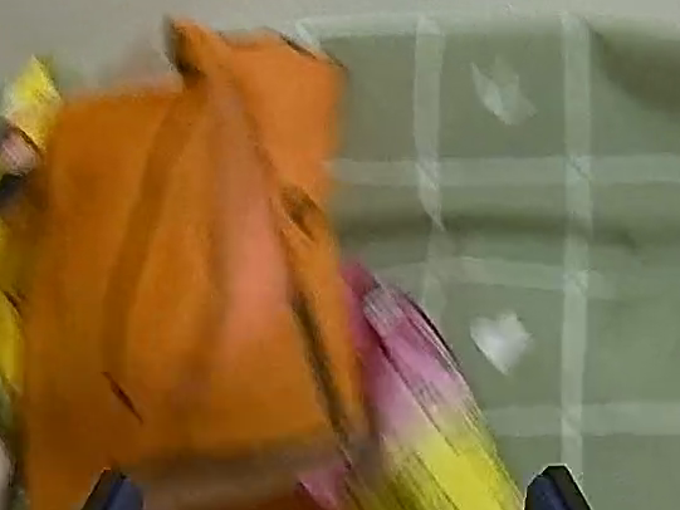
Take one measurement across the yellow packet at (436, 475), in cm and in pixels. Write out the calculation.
Physical span ~ 4.2 cm
Endpoints: (355, 505), (497, 453)
Span in the image = sqrt((497 - 355)**2 + (505 - 453)**2) = 151 px
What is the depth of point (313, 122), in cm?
20.3
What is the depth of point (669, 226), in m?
0.223
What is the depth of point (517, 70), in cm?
22.0
